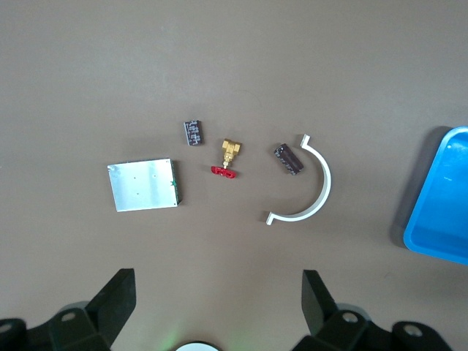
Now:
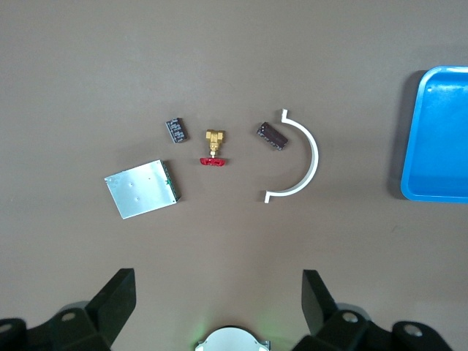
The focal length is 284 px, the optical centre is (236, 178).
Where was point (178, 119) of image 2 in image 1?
[198, 122]
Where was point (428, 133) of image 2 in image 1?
[439, 188]
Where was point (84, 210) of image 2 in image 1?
[77, 194]
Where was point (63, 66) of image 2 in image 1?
[91, 42]
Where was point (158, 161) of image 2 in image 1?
[167, 160]
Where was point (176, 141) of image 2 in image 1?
[191, 143]
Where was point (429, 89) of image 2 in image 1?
[449, 146]
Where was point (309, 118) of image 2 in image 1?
[328, 149]
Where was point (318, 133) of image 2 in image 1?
[334, 166]
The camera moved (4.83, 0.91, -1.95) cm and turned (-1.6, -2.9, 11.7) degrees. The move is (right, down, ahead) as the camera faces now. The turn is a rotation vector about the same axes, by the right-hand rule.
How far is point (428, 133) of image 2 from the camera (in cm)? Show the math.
Same point in image 1: (439, 188)
Lens distortion: small
Without the rotation = (439, 188) rotated by (1.6, 2.9, -11.7) degrees = (459, 136)
Disparity in x = 459 − 428 = 31 px
Pixels from centre = 459 − 236 = 223 px
Depth = (focal length × move right − pixels from centre × move ahead) / disparity = (284 × 4.83 − 223 × (-1.95)) / 31 = (1371.72 − (-434.85)) / 31 = 1806.57 / 31 = 58.3 cm
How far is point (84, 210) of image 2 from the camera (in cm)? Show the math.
Same point in image 1: (77, 194)
Lens distortion: small
Without the rotation = (77, 194) rotated by (1.6, 2.9, -11.7) degrees = (101, 215)
Disparity in x = 101 − 84 = 17 px
Pixels from centre = 101 − 236 = -135 px
Depth = (focal length × move right − pixels from centre × move ahead) / disparity = (284 × 4.83 − (-135) × (-1.95)) / 17 = (1371.72 − 263.25) / 17 = 1108.47 / 17 = 65.2 cm
